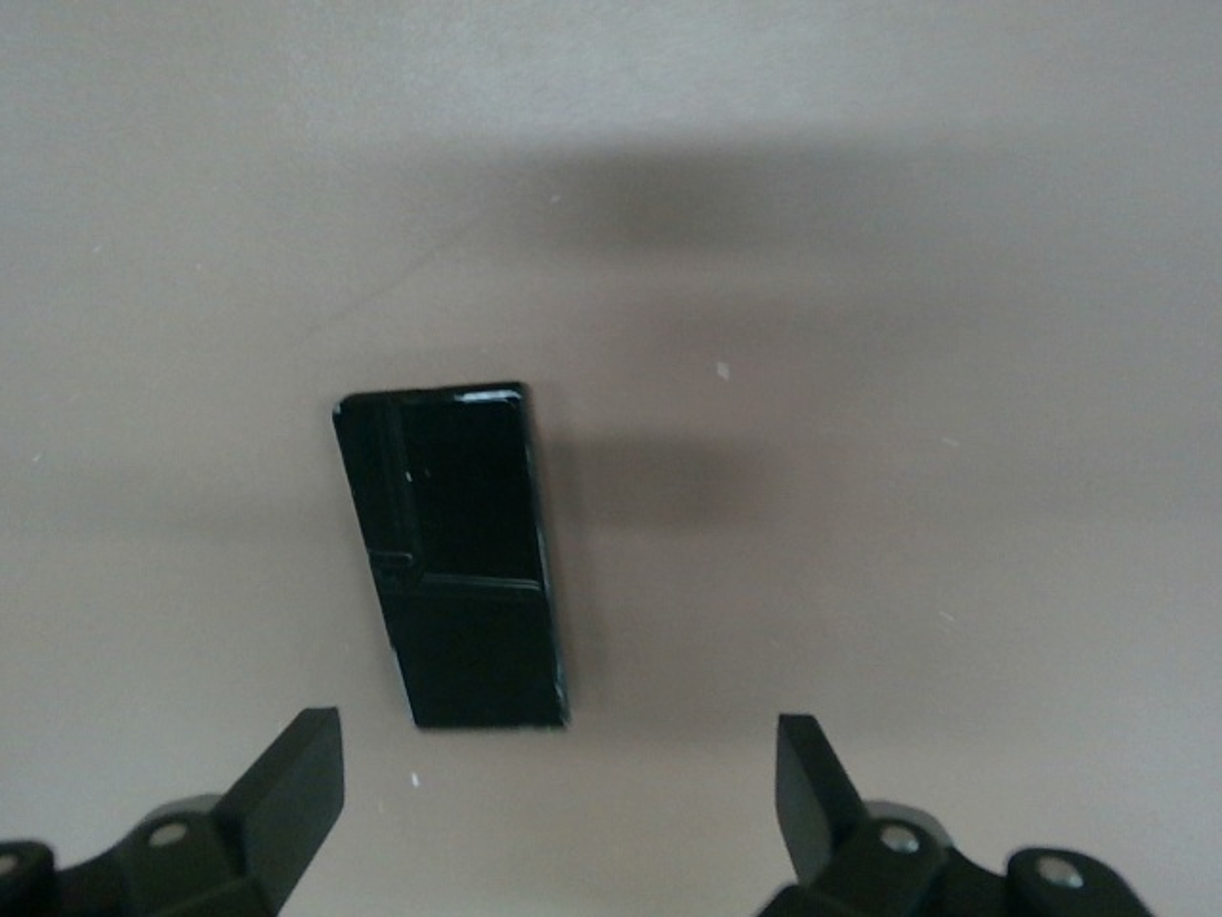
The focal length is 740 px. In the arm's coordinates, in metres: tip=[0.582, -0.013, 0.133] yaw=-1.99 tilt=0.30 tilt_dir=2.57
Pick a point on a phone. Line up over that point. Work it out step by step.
Phone: at (457, 553)
Spot straight below the gripper: (600, 475)
Offset right in the picture ≈ -0.057 m
Offset up in the picture ≈ -0.031 m
Picture right, in the arm's axes = (cos(yaw), sin(yaw)) = (cos(-1.99), sin(-1.99)) = (-0.407, -0.913)
Picture up, in the arm's axes = (-sin(yaw), cos(yaw)) = (0.913, -0.407)
Move = offset right × picture right + offset up × picture up = -0.057 × (-0.407, -0.913) + (-0.031) × (0.913, -0.407) = (-0.005, 0.065) m
New position = tip + move = (0.582, -0.013) + (-0.005, 0.065) = (0.577, 0.052) m
Length of the move = √((-0.005)² + 0.065²) = 0.065 m
Lined up before the move (within 0.02 m)? 0.065 ≥ 0.02, so no
